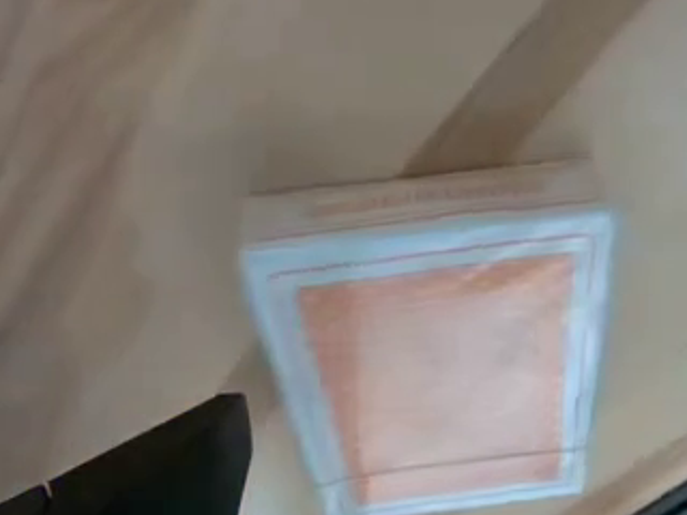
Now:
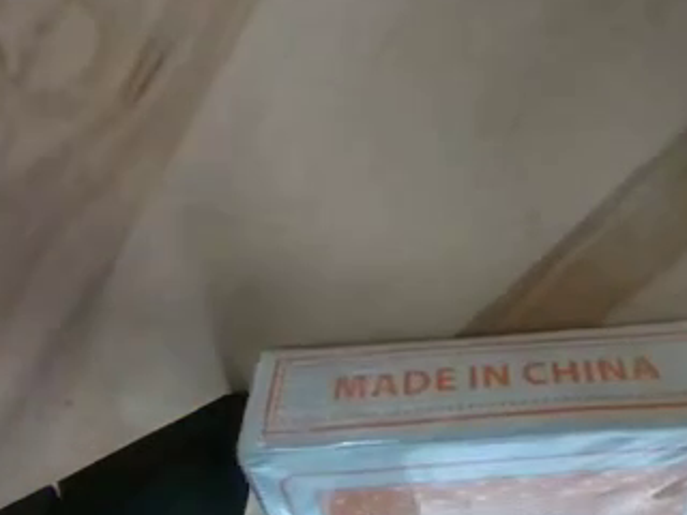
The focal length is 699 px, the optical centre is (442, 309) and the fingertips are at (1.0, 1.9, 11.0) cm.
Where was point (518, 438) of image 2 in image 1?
[441, 233]
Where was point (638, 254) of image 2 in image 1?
[524, 100]
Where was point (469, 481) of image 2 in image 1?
[406, 275]
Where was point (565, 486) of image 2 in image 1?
[479, 277]
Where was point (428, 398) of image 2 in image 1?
[375, 212]
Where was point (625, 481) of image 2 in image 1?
[523, 270]
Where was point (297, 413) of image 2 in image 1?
[279, 225]
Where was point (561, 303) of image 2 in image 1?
[469, 148]
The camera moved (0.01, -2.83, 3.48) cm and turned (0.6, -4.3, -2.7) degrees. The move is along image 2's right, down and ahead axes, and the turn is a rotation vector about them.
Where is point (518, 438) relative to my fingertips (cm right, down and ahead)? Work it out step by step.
In image 1: (441, 233)
Lens distortion: small
Without the rotation = (441, 233) rotated by (-0.6, 4.3, 2.7) degrees = (497, 241)
Disparity in y = 241 - 438 = -197 px
Pixels from centre = 241 - 309 = -68 px
Depth = (focal length * move down - pixels from centre * move ahead) / disparity = (699 * (-2.83) - (-68) * 3.48) / (-197) = (-1978.17 - (-236.64)) / (-197) = -1741.53 / (-197) = 8.8 cm
Right of the camera = (x - centre x) * depth / focal length = (518 - 442) * 8.8 / 699 = 1.0 cm
Down from the camera = (y - centre y) * depth / focal length = (438 - 309) * 8.8 / 699 = 1.6 cm
From the fingertips = (right, down, depth) - fingertips = (1.0, 1.6, 8.8) - (1.0, 1.9, 11.0) = (0.0, -0.3, -2.2) cm
Between the fingers? yes
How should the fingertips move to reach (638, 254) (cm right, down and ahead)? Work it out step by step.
In image 1: (524, 100)
Lens distortion: small
Without the rotation = (524, 100) rotated by (-0.6, 4.3, 2.7) degrees = (587, 111)
Disparity in y = 111 - 254 = -143 px
Pixels from centre = 111 - 309 = -198 px
Depth = (focal length * move down - pixels from centre * move ahead) / disparity = (699 * (-2.83) - (-198) * 3.48) / (-143) = (-1978.17 - (-689.04)) / (-143) = -1289.13 / (-143) = 9.0 cm
Right of the camera = (x - centre x) * depth / focal length = (638 - 442) * 9.0 / 699 = 2.5 cm
Down from the camera = (y - centre y) * depth / focal length = (254 - 309) * 9.0 / 699 = -0.7 cm
From the fingertips = (right, down, depth) - fingertips = (2.5, -0.7, 9.0) - (1.0, 1.9, 11.0) = (1.5, -2.6, -2.0) cm
Between the fingers? no
